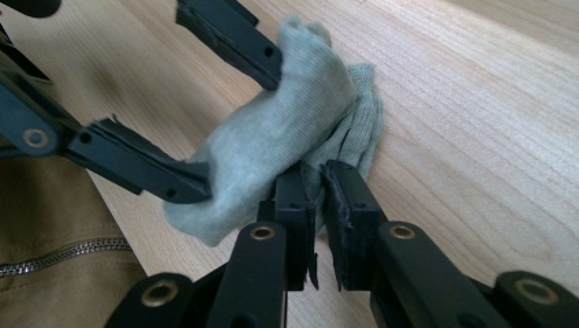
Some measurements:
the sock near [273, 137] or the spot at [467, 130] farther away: The spot at [467, 130]
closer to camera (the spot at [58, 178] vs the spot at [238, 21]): The spot at [238, 21]
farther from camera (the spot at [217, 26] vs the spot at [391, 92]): The spot at [391, 92]
